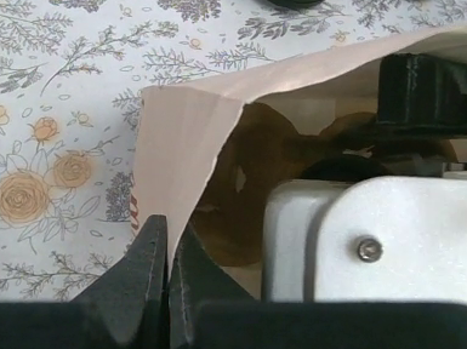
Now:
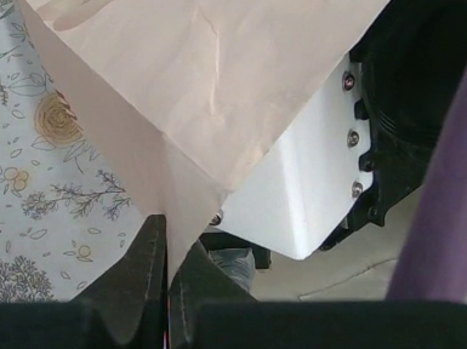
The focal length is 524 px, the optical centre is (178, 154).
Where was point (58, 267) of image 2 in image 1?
hidden
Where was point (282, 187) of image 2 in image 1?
hidden
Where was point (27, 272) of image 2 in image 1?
out of view
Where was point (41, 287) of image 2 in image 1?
out of view
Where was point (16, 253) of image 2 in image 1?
out of view
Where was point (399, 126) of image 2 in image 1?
hidden
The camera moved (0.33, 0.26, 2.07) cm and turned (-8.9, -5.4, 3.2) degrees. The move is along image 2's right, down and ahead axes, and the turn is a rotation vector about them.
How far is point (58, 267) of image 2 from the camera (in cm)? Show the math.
Match in image 1: hidden, so can't triangulate
Depth by eye ≈ 33.4 cm
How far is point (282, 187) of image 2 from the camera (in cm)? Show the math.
Match in image 1: hidden, so can't triangulate
Depth by eye ≈ 14.7 cm
